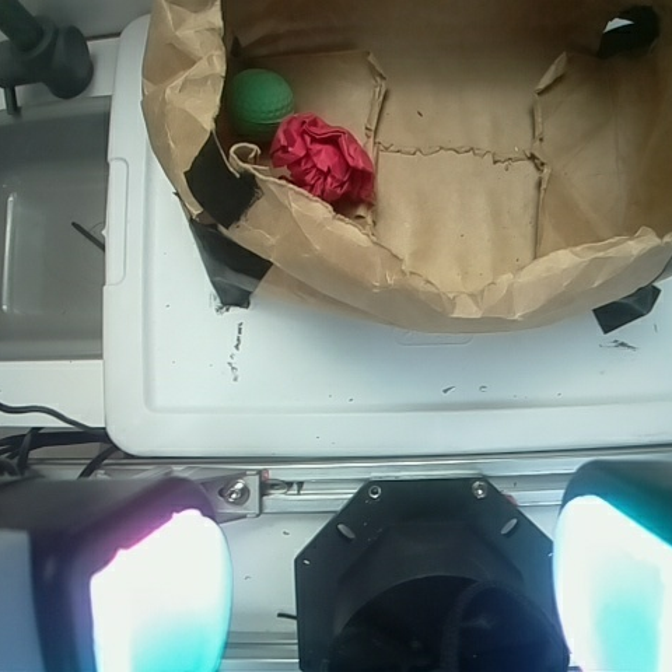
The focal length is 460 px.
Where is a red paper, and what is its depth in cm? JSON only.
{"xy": [325, 157], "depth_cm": 25.8}
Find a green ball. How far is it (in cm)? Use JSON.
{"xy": [259, 97], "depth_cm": 26.1}
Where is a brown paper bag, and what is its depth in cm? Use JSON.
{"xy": [549, 164], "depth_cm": 29.4}
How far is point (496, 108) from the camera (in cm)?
29.6
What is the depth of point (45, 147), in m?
0.34
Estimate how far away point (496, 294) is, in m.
0.17
